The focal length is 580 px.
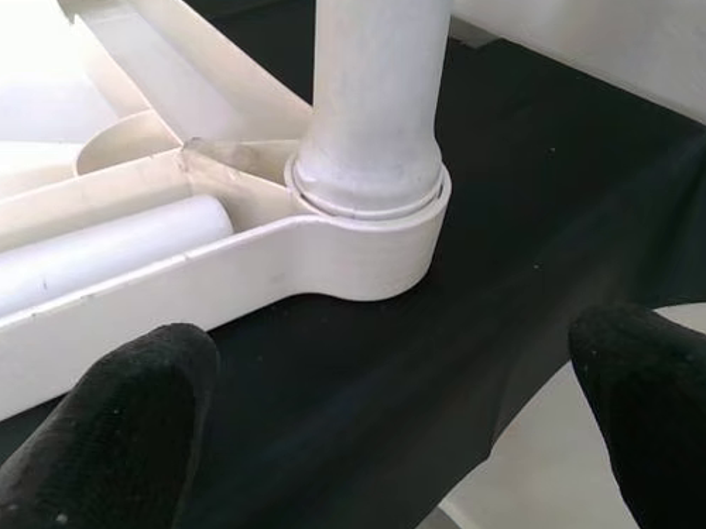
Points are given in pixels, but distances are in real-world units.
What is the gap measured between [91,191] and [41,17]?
0.660ft

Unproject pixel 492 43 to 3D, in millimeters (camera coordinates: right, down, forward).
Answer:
(94, -150, 394)

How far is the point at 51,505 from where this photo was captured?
0.188 ft

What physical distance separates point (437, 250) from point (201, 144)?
0.100 metres

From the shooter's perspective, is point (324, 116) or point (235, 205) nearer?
point (324, 116)

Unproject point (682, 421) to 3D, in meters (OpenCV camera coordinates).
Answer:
(0.042, 0.020, 0.072)

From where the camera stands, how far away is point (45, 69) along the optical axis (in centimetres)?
31.2

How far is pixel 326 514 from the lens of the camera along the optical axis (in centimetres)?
17.8

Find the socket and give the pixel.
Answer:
(374, 237)

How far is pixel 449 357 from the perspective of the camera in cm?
20.2

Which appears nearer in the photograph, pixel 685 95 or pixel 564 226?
pixel 564 226

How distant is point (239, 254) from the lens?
0.188 meters

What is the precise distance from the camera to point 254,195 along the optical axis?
0.202 m

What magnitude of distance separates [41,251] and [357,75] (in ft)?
0.368

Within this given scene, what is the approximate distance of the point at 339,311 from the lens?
0.211 metres

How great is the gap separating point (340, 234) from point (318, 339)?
0.040m

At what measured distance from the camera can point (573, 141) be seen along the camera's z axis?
301 mm

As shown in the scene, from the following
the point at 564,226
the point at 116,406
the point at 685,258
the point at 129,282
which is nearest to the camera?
the point at 116,406
